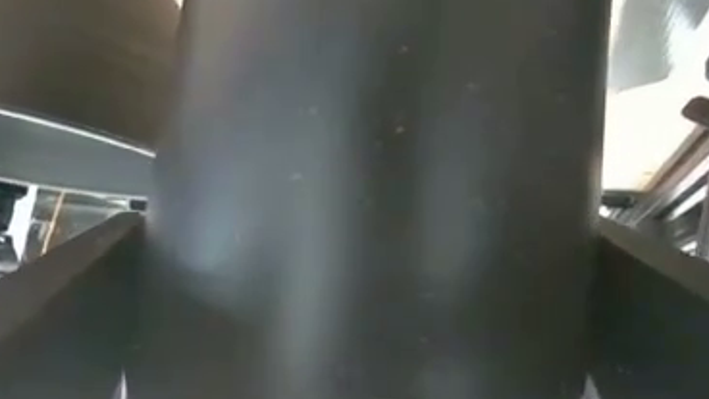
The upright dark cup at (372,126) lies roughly 3.8 centimeters from the fingertips.
